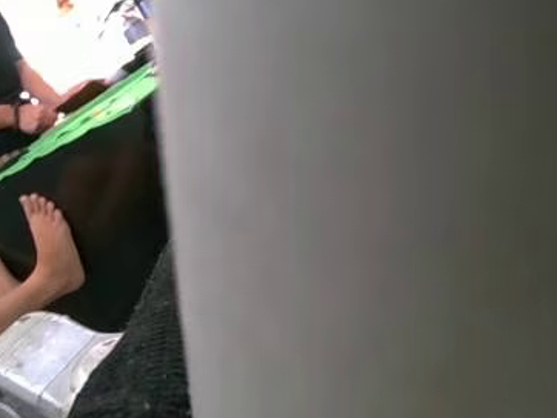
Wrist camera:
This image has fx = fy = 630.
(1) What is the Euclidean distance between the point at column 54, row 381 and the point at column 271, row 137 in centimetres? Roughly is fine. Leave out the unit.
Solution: 28
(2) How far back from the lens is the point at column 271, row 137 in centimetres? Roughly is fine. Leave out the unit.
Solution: 5
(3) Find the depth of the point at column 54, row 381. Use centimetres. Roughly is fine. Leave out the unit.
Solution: 30
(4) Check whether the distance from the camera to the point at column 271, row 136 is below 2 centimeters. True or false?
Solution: false
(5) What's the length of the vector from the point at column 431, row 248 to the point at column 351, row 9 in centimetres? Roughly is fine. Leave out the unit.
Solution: 2
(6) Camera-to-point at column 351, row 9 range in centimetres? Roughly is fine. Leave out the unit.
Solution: 4
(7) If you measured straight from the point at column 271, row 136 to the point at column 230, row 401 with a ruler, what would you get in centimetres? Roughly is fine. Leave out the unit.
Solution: 3
